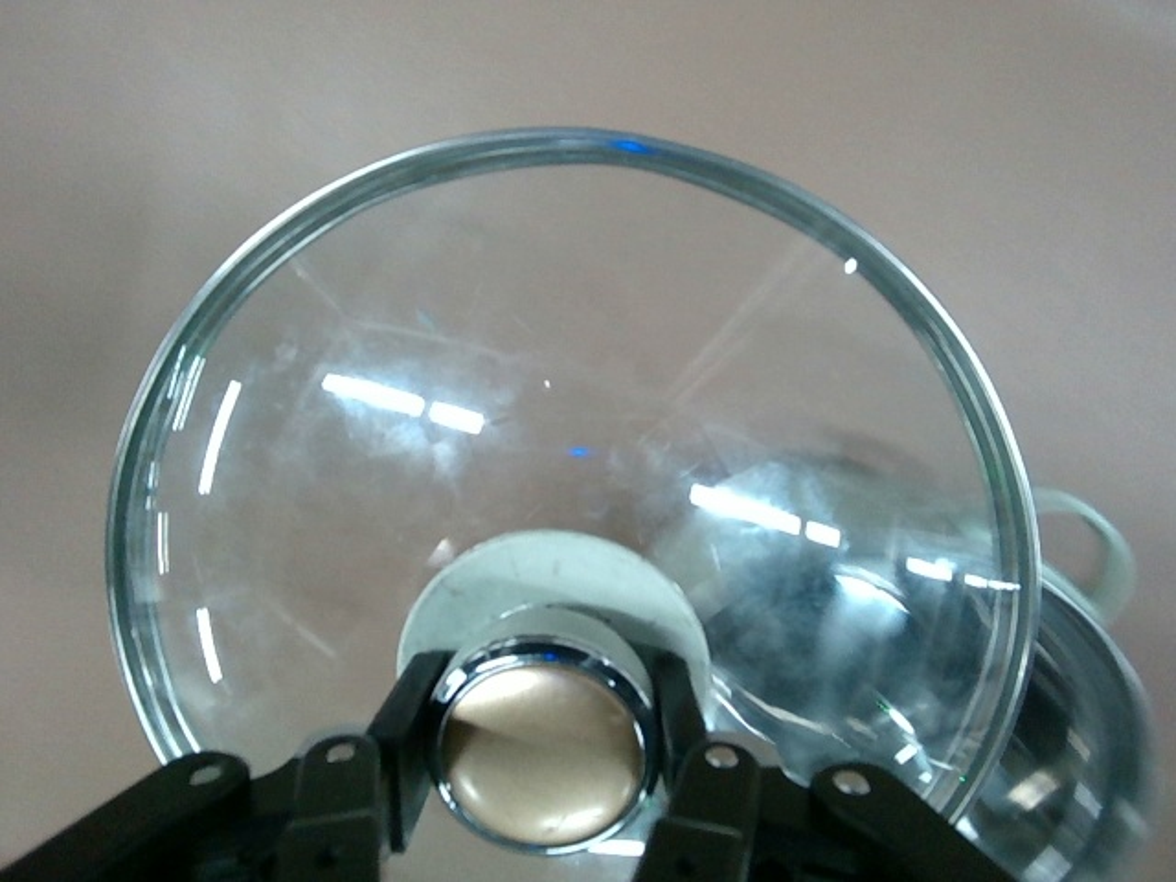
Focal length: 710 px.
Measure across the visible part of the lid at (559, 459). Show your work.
True size ≈ 22.8 cm
Edges: (125, 432), (1026, 489)
Size in pixels = √((1026 − 125)² + (489 − 432)²) = 903 px
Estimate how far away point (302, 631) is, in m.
0.216
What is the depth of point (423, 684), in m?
0.142
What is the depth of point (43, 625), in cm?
50.2
